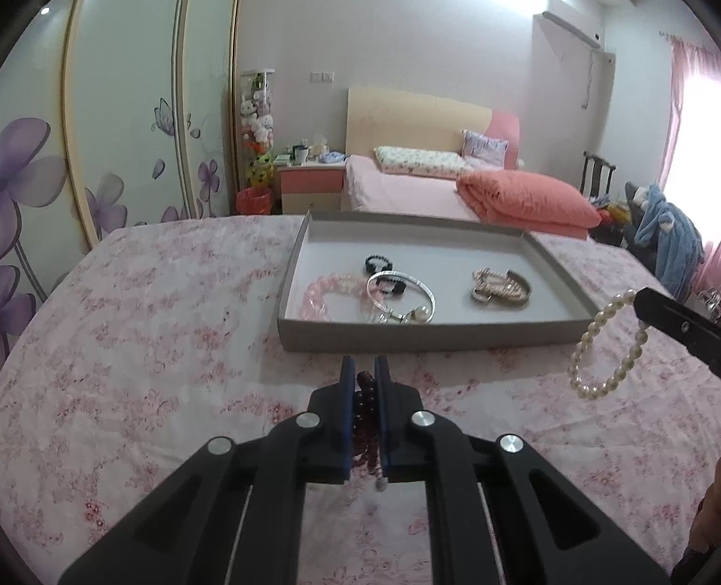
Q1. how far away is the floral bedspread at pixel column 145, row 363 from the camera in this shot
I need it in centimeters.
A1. approximately 19.2 cm

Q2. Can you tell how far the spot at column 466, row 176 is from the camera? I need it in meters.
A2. approximately 1.443 m

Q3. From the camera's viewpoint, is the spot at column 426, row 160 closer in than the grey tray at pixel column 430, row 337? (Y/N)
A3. N

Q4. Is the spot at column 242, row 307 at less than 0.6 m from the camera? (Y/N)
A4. Y

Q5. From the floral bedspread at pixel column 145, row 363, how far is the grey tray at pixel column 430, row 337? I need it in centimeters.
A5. approximately 24.3 cm

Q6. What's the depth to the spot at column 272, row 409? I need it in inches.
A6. approximately 7.1 in

